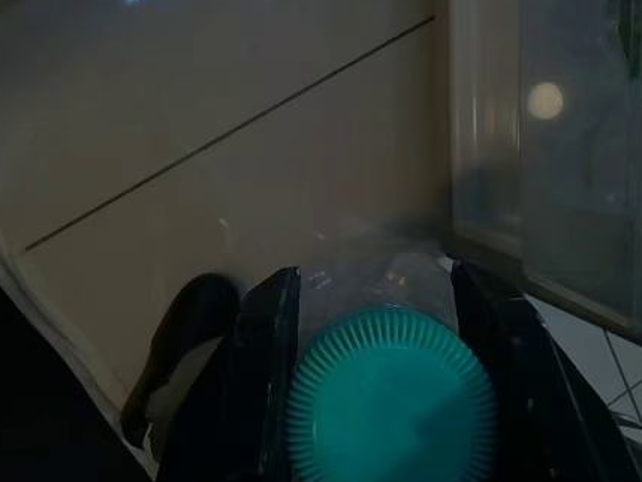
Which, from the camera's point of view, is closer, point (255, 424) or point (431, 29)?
point (255, 424)

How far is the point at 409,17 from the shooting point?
667 millimetres

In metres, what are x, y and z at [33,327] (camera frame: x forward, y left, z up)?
(0.657, 0.305, -0.091)

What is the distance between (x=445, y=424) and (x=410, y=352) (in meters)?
0.010

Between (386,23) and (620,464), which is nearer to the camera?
(620,464)

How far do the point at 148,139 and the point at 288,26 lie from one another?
0.188 m

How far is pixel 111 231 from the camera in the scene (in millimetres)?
645

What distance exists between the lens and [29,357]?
2.184 ft

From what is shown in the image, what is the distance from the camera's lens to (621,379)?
850mm

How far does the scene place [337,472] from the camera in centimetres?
7.9

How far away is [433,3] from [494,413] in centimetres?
66.0

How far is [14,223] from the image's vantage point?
62.5 centimetres

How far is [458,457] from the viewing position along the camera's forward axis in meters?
0.079

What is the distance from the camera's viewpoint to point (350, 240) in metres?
0.706

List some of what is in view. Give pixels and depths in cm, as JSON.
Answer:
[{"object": "tiled floor", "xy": [204, 124], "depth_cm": 64.5}, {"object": "teal-capped bottle", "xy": [392, 415], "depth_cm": 7.9}]

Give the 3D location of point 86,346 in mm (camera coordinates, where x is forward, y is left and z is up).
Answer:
(667, 253, -113)

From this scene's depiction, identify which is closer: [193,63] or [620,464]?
[620,464]

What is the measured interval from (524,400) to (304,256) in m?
0.622
